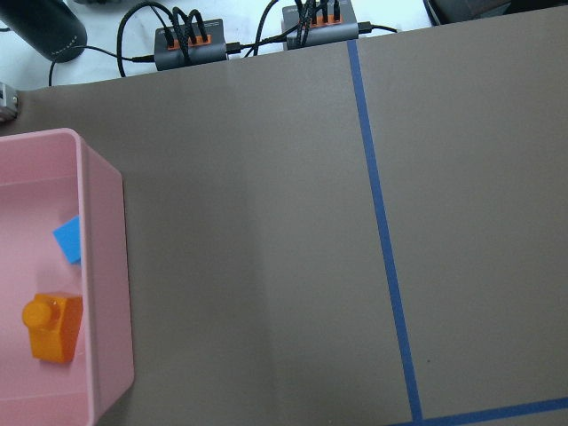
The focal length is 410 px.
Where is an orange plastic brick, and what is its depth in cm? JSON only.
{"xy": [51, 315], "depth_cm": 36.4}
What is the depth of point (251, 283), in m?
0.415
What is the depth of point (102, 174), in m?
0.382
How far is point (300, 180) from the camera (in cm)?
43.0
